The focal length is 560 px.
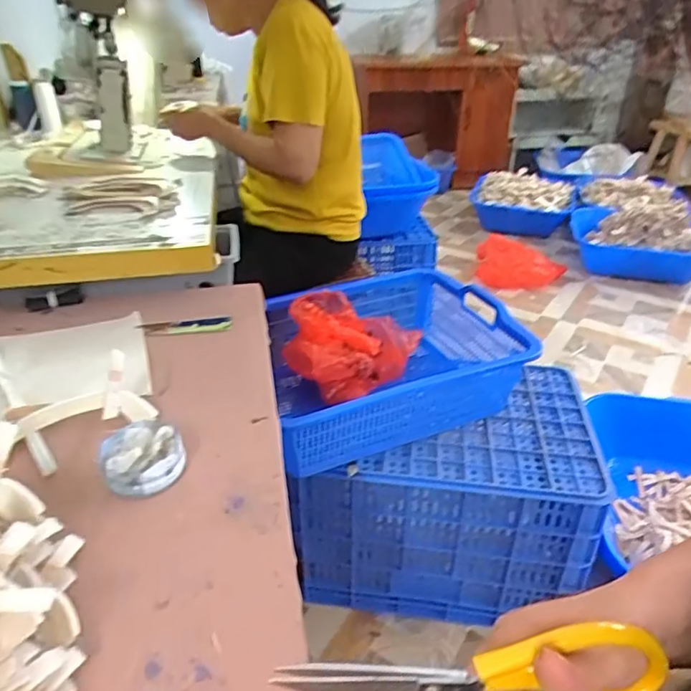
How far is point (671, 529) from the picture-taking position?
1.194m

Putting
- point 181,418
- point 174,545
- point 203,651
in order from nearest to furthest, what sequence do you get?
point 203,651
point 174,545
point 181,418

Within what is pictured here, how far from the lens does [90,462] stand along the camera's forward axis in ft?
1.741

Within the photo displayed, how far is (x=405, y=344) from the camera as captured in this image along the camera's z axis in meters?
1.092

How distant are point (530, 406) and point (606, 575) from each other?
0.381m

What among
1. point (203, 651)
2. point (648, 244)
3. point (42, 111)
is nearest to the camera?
point (203, 651)

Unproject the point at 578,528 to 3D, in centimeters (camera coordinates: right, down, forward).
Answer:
(39.7, 31.1, 95.6)

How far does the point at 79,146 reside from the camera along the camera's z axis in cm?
112.4

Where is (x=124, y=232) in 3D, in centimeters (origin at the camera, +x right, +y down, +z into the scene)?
(-31.1, -15.9, 79.1)

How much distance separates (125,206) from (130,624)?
0.651 meters

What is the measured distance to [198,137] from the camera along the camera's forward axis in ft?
3.741

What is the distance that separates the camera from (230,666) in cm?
36.5

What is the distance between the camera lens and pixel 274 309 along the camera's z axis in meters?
1.139

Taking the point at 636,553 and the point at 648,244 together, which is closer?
the point at 636,553

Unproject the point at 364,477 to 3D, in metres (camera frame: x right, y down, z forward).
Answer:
(0.033, 0.229, 0.973)

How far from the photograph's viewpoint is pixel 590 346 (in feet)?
6.404

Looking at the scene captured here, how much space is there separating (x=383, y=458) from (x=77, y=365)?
21.09 inches

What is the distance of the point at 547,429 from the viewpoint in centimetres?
106.7

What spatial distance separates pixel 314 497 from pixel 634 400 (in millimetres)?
888

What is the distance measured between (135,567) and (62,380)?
28.3 cm

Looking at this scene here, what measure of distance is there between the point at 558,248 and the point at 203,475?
95.40 inches

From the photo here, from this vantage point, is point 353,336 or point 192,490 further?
point 353,336

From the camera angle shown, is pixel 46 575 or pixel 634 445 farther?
pixel 634 445
